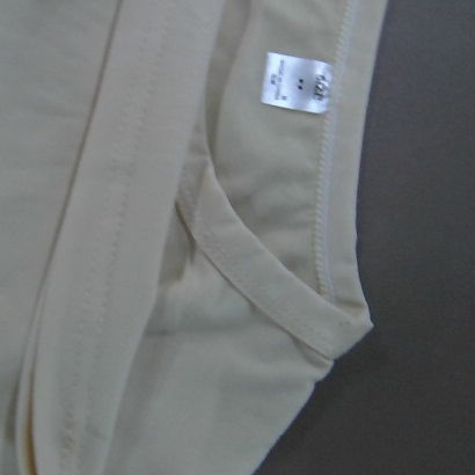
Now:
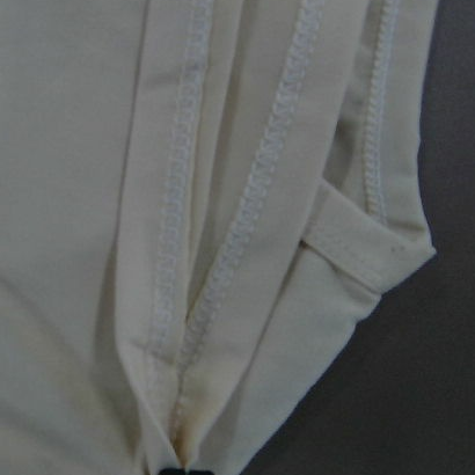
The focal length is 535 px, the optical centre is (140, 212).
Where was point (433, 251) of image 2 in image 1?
[371, 325]
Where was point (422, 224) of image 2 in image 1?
[362, 302]
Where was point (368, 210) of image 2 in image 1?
[320, 291]
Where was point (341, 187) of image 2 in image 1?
[296, 272]
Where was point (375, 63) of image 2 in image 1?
[319, 176]
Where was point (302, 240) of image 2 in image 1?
[269, 317]
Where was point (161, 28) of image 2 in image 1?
[153, 152]
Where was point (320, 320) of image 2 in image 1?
[287, 383]
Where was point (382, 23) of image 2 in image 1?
[323, 146]
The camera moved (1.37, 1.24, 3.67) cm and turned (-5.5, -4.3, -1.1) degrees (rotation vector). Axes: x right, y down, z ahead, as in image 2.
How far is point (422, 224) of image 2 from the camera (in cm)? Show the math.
Match in image 1: (362, 302)
Lens distortion: small
Corrected for the turn = (362, 302) rotated by (5.5, 4.3, 1.1) degrees = (406, 257)
Disparity in y = 257 - 224 = 33 px
Pixels from centre = 257 - 212 = 45 px
Depth = (focal length * move down - pixels from centre * move ahead) / disparity = (535 * 1.24 - 45 * 3.67) / 33 = (663.4 - 165.15) / 33 = 498.25 / 33 = 15.1 cm
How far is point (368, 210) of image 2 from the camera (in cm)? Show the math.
Match in image 1: (320, 291)
Lens distortion: small
Corrected for the turn = (320, 291) rotated by (5.5, 4.3, 1.1) degrees = (363, 244)
Disparity in y = 244 - 210 = 34 px
Pixels from centre = 244 - 212 = 32 px
Depth = (focal length * move down - pixels from centre * move ahead) / disparity = (535 * 1.24 - 32 * 3.67) / 34 = (663.4 - 117.44) / 34 = 545.96 / 34 = 16.1 cm
